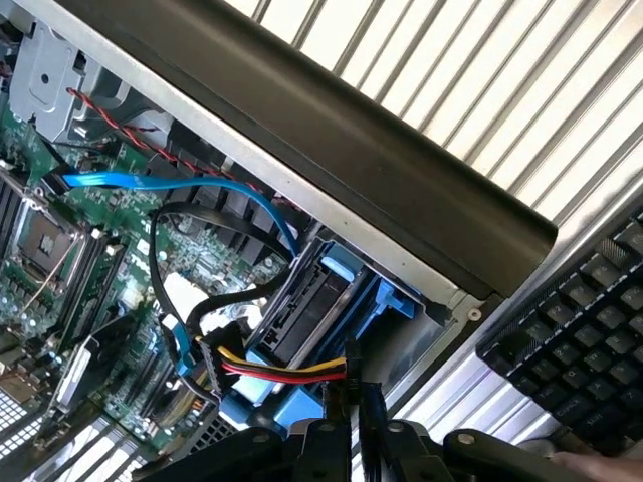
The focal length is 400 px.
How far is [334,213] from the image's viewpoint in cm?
15.7

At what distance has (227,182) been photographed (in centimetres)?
21.4

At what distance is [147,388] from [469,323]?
0.376m

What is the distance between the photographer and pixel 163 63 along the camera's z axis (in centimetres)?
16.1

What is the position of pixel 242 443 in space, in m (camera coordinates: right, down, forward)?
(-0.019, 0.047, 0.093)

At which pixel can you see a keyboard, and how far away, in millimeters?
(584, 332), 271 millimeters

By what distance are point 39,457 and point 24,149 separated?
300 mm

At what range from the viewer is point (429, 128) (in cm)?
29.8

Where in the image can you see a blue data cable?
[203,182]

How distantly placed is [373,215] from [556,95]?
207 millimetres

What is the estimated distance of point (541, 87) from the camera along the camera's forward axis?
273 mm

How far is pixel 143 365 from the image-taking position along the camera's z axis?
410 mm

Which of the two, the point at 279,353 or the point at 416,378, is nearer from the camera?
the point at 416,378

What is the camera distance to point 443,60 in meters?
0.285

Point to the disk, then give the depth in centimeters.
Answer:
[301, 317], 19.4 centimeters

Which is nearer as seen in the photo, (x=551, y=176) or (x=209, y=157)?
(x=209, y=157)

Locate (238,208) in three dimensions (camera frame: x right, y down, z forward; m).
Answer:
(-0.052, -0.023, 0.248)

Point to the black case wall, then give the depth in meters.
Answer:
(381, 171), 0.147 meters

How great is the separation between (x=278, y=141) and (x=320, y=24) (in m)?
0.196

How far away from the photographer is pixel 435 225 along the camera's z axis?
147mm

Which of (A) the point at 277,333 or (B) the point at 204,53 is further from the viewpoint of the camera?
(A) the point at 277,333
